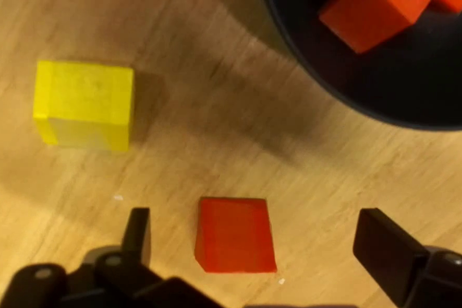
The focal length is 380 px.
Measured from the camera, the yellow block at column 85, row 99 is 6 inches away.
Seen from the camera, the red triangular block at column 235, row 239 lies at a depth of 8 inches.
